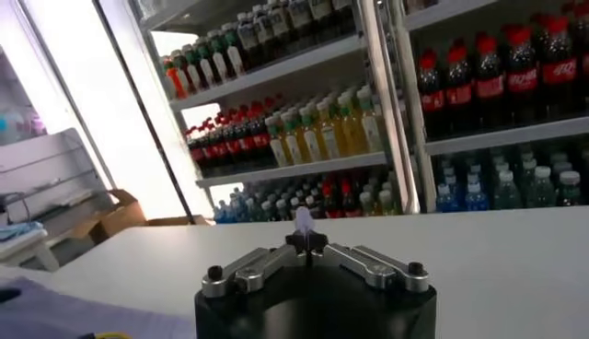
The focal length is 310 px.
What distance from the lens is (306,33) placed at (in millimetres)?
1007

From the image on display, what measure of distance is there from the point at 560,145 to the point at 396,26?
0.631 meters

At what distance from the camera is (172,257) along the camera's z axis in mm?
585

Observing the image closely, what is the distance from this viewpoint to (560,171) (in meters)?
0.825

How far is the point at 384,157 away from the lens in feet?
3.194

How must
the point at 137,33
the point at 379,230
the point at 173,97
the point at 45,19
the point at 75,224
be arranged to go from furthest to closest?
the point at 75,224
the point at 45,19
the point at 137,33
the point at 173,97
the point at 379,230

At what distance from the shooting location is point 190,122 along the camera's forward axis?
2.188 metres

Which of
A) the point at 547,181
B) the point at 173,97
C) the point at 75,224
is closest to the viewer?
the point at 547,181

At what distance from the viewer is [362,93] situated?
3.163ft

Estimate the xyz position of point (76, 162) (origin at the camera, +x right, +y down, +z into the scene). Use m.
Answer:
(-2.179, -0.105, 2.985)

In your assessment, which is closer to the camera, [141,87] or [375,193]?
[375,193]

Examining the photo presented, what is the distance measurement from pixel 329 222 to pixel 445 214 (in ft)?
0.585

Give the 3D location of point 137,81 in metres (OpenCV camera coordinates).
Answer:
(-1.160, -0.663, 2.198)

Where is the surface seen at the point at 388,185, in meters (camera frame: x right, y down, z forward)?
(0.321, 0.043, 1.075)

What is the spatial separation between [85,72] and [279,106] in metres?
2.053

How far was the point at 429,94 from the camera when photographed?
0.861 metres

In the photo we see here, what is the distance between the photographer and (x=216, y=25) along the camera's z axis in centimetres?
148.8

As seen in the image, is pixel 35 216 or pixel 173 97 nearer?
pixel 173 97

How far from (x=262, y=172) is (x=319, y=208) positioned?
26.6cm

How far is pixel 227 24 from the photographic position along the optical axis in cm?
112.6

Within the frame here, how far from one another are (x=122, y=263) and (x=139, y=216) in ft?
7.740

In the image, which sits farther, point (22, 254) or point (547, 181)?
point (22, 254)

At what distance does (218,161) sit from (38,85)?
2634 millimetres
